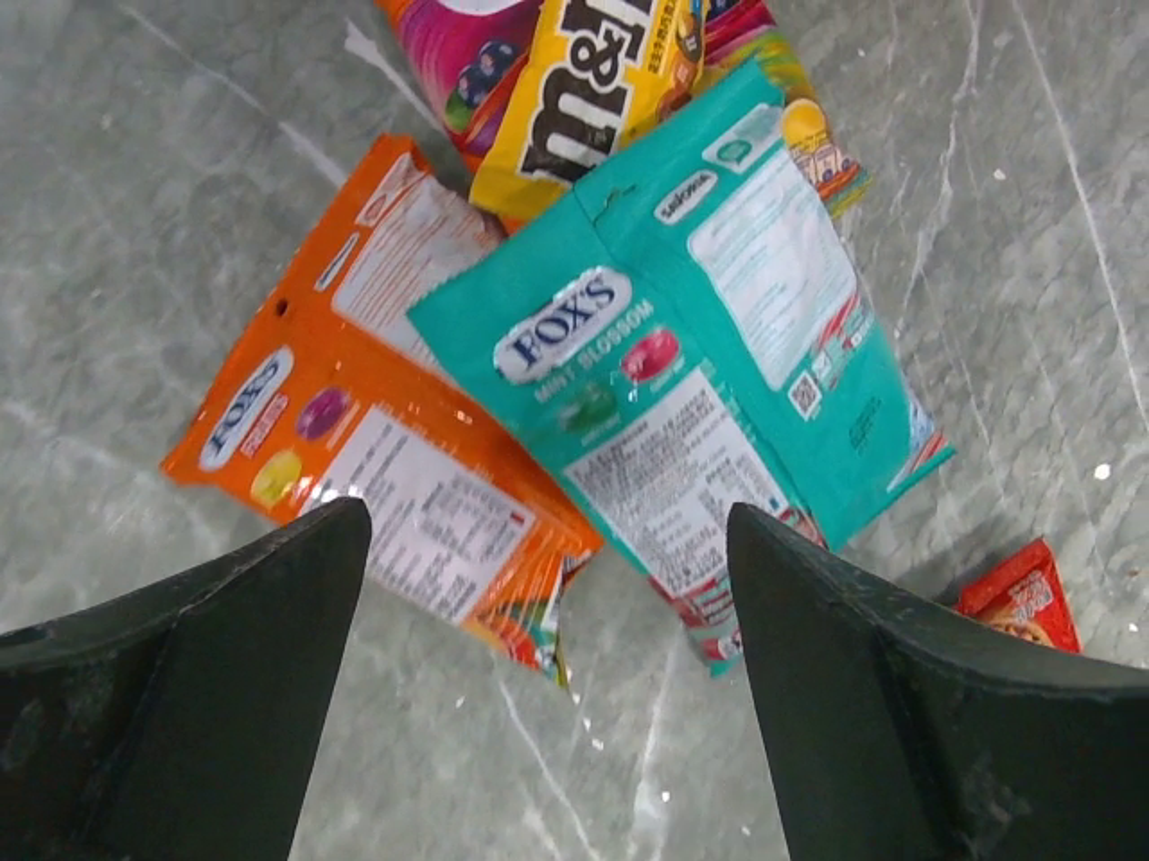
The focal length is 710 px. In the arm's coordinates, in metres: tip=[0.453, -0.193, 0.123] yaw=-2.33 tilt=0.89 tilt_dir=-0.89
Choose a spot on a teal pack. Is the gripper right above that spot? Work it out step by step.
Teal pack: pixel (675, 341)
Where the gripper would land: (548, 499)
Offset right in the picture ≈ 0.034 m
Offset up in the picture ≈ 0.045 m
Picture right, in the arm's axes = (cos(yaw), sin(yaw)) = (cos(-2.33), sin(-2.33)) = (-0.688, -0.725)
Picture up, in the arm's axes = (-sin(yaw), cos(yaw)) = (0.725, -0.688)
Move = offset right * picture right + offset up * picture up = 0.034 * (-0.688, -0.725) + 0.045 * (0.725, -0.688) = (0.009, -0.056) m
Target = tip + move = (0.453, -0.193) + (0.009, -0.056) = (0.462, -0.249) m
Distance to move = sqrt(0.009^2 + (-0.056)^2) = 0.057 m
Lined up (within 0.02 m)? 0.057 >= 0.02, so no
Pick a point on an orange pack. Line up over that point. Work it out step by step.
Orange pack: pixel (329, 404)
Where the gripper would land: (548, 499)
Offset right in the picture ≈ -0.066 m
Offset up in the picture ≈ 0.029 m
Picture right, in the arm's axes = (cos(yaw), sin(yaw)) = (cos(-2.33), sin(-2.33)) = (-0.688, -0.725)
Picture up, in the arm's axes = (-sin(yaw), cos(yaw)) = (0.725, -0.688)
Move = offset right * picture right + offset up * picture up = -0.066 * (-0.688, -0.725) + 0.029 * (0.725, -0.688) = (0.066, 0.028) m
Target = tip + move = (0.453, -0.193) + (0.066, 0.028) = (0.519, -0.165) m
Distance to move = sqrt(0.066^2 + 0.028^2) = 0.072 m
Lined up already (within 0.02 m)? 0.072 >= 0.02, so no
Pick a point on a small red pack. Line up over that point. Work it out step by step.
Small red pack: pixel (1018, 600)
Where the gripper would land: (548, 499)
Offset right in the picture ≈ 0.181 m
Offset up in the picture ≈ -0.043 m
Picture right, in the arm's axes = (cos(yaw), sin(yaw)) = (cos(-2.33), sin(-2.33)) = (-0.688, -0.725)
Picture up, in the arm's axes = (-sin(yaw), cos(yaw)) = (0.725, -0.688)
Move = offset right * picture right + offset up * picture up = 0.181 * (-0.688, -0.725) + (-0.043) * (0.725, -0.688) = (-0.156, -0.102) m
Target = tip + move = (0.453, -0.193) + (-0.156, -0.102) = (0.297, -0.295) m
Distance to move = sqrt((-0.156)^2 + (-0.102)^2) = 0.186 m
Lined up already (within 0.02 m)? 0.186 >= 0.02, so no
